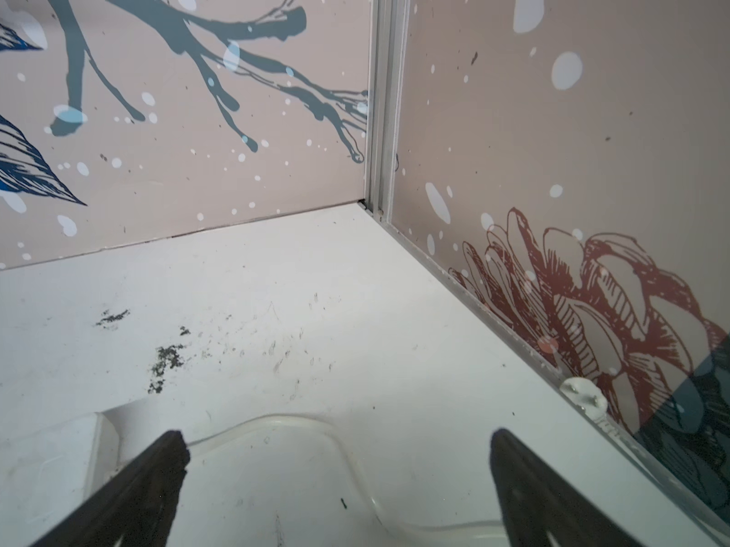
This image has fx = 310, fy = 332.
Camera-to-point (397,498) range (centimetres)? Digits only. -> 18.7
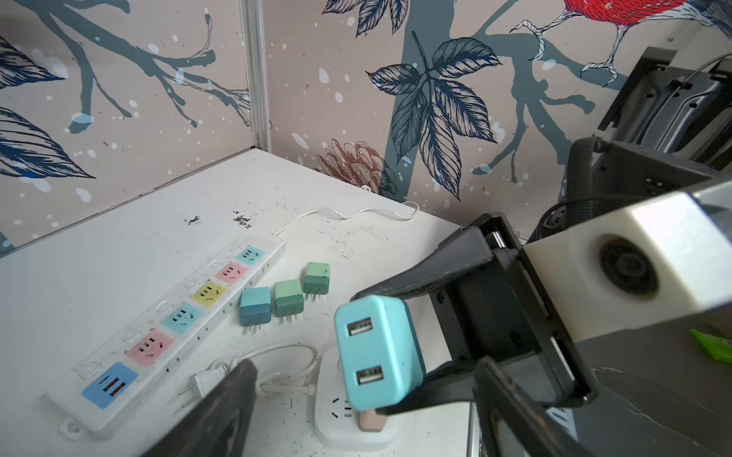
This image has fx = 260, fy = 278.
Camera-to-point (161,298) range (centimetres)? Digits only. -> 35.0
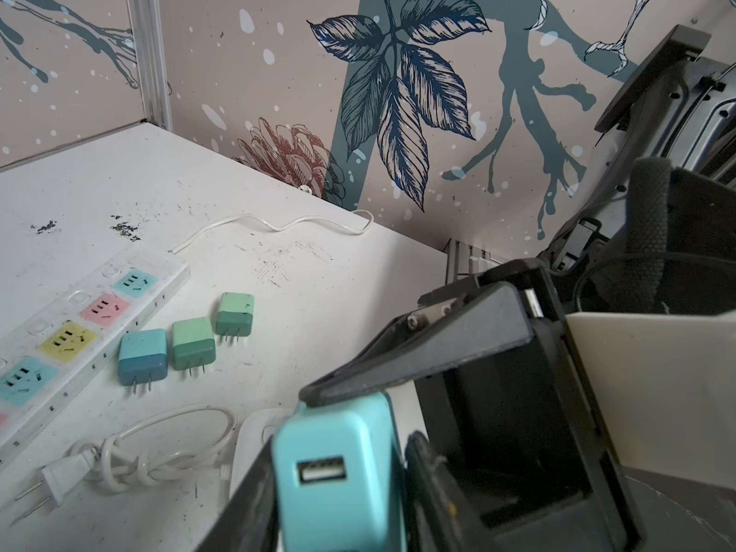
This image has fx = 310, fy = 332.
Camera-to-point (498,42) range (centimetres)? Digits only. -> 46.8
